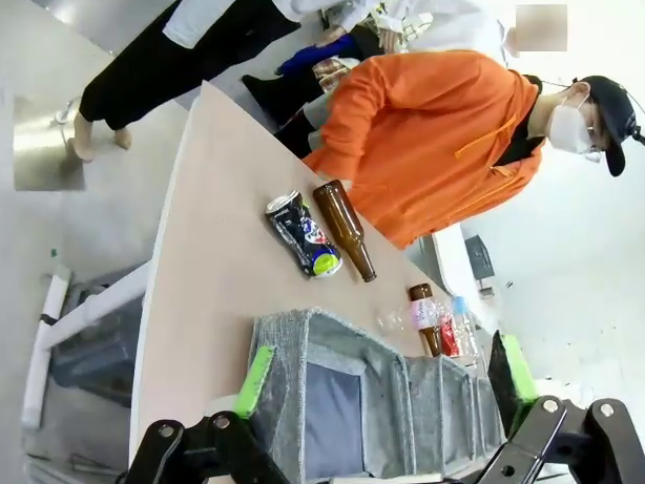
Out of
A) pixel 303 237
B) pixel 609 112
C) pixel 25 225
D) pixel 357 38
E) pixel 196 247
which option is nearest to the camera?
pixel 196 247

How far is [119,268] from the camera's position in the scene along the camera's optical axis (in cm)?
118.1

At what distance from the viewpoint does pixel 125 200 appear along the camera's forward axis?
4.252 ft

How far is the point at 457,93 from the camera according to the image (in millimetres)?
760

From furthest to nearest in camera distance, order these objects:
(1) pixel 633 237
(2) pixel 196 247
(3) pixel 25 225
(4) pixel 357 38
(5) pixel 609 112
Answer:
(1) pixel 633 237, (4) pixel 357 38, (3) pixel 25 225, (5) pixel 609 112, (2) pixel 196 247

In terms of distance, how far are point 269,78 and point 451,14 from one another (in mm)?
1639

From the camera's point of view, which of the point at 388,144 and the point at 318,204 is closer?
the point at 318,204

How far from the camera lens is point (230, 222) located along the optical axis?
0.478m

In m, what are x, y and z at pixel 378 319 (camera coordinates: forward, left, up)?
(0.760, -0.115, -0.158)

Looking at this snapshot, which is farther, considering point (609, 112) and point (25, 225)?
point (25, 225)

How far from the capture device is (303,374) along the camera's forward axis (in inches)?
14.09

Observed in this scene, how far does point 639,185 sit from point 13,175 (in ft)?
13.255

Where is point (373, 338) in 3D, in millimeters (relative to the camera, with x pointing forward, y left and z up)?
(499, -69, -130)

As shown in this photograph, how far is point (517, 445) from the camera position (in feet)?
0.243

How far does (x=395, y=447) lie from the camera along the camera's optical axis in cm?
52.8

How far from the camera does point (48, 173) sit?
3.390 ft

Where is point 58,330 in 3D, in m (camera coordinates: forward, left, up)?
(0.755, 0.643, -0.213)

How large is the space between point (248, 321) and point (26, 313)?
86.2cm

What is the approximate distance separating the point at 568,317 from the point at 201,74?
3350 mm

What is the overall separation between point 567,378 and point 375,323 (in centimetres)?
298.2

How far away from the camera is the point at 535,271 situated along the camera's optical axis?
3087mm

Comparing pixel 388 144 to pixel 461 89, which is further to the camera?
pixel 388 144

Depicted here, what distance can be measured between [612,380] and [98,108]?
3.830 m
